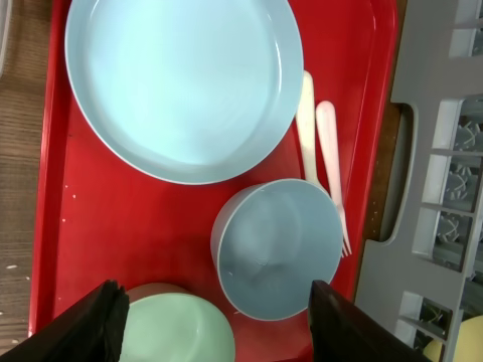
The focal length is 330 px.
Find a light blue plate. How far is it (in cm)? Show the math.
Location: (184, 65)
Edges: (73, 92), (299, 92)
Apparent size = 299 - 73 = 226 px
Real size ≈ 17.9 cm
Distance = focal length × real size / apparent size = 330 × 17.9 / 226 = 26.1 cm
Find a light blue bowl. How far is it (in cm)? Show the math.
Location: (276, 237)
Edges: (215, 265), (341, 234)
Apparent size = √((341 - 215)² + (265 - 234)²) = 130 px
Real size ≈ 11.3 cm
Distance = focal length × real size / apparent size = 330 × 11.3 / 130 = 28.7 cm
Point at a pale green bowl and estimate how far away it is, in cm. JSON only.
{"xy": [178, 328], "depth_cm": 28.3}
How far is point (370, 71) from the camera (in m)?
0.33
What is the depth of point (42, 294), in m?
0.23
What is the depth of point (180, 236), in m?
0.28
